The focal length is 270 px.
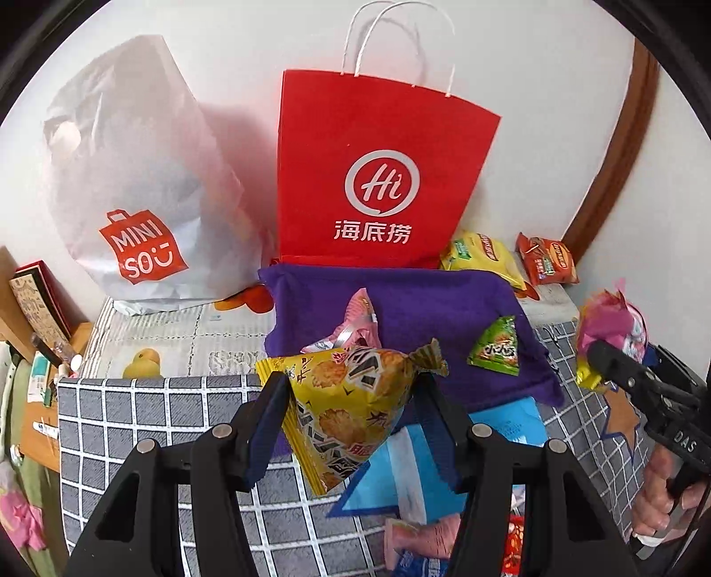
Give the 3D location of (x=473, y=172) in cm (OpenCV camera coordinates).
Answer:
(14.3, -15.8, 26.7)

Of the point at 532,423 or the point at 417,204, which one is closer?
the point at 532,423

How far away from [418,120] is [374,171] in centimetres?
7.5

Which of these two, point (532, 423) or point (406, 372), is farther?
point (532, 423)

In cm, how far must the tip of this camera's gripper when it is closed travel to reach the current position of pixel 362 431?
4.1

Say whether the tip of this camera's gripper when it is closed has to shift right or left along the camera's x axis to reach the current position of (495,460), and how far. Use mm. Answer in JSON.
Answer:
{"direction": "right", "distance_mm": 39}

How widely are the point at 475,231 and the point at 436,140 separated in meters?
0.29

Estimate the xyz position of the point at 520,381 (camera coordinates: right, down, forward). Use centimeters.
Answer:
(21.9, 9.4, 29.5)

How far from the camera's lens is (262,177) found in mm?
330

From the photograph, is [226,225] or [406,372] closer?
[406,372]

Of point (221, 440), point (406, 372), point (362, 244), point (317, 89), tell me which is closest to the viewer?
point (221, 440)

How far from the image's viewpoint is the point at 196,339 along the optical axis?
0.28 metres

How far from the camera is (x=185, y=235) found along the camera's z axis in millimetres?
228

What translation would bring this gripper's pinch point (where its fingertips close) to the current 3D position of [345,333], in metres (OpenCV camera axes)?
(-0.004, -0.011, 0.130)

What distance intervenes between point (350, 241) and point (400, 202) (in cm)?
7.8

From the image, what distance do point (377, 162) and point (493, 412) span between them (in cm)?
27.3

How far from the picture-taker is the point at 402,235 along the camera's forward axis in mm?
333

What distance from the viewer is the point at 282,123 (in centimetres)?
20.3

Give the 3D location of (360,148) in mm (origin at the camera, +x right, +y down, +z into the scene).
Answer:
(10, -160, 238)

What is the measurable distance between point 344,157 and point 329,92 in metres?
0.07

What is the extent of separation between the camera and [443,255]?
0.41 meters

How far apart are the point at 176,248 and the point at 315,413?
0.782 feet

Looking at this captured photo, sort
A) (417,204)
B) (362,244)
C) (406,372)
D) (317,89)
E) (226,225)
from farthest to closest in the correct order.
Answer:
(362,244), (417,204), (226,225), (317,89), (406,372)

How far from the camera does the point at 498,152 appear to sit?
0.36 m

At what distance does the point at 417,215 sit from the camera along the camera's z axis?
0.31 metres

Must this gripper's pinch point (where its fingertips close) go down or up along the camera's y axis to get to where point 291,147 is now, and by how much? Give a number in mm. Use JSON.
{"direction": "up", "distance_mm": 190}

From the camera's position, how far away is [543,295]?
1.511ft
